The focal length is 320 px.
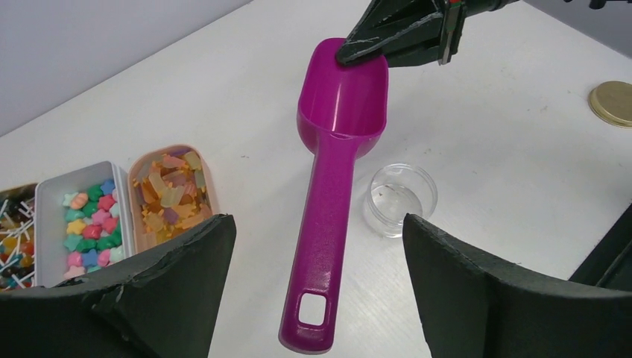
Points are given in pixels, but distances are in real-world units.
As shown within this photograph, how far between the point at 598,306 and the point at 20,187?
0.57 metres

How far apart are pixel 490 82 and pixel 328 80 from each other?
15.87 inches

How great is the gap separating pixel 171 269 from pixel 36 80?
59.3cm

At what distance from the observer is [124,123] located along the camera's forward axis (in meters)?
0.51

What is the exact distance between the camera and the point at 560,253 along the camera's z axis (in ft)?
1.35

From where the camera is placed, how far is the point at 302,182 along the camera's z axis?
1.518ft

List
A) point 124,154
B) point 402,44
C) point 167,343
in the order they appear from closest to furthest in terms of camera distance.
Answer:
point 167,343 → point 402,44 → point 124,154

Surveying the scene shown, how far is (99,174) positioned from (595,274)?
66.1 cm

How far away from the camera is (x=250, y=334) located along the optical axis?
37.7 cm

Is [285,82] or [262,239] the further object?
[285,82]

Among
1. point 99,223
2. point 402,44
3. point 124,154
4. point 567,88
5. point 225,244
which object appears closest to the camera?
point 225,244

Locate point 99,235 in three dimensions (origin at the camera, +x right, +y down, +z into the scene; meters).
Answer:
(-0.302, 0.064, 0.421)

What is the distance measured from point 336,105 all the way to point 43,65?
19.77 inches

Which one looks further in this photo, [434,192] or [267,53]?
[267,53]

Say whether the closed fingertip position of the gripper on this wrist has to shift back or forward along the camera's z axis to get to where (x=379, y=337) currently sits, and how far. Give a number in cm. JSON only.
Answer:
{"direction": "forward", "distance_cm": 22.4}

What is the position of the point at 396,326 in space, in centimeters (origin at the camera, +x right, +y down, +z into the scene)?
(8.5, 16.4, 37.8)

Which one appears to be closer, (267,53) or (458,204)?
(458,204)

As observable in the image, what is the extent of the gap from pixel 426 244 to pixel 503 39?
62.3 centimetres

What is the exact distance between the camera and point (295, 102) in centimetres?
52.6

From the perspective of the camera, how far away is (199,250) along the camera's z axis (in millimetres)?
106

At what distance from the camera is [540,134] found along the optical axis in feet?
1.61

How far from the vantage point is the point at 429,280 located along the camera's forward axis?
4.34 inches

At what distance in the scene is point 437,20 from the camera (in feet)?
0.78

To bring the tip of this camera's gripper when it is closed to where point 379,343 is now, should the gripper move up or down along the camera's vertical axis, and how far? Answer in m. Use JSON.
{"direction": "down", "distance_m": 0.163}

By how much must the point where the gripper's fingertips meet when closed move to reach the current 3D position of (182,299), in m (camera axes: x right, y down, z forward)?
(-0.041, 0.015, -0.055)

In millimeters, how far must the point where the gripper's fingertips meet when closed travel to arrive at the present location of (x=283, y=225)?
293

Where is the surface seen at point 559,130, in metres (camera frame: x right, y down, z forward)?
(0.364, -0.089, 0.493)
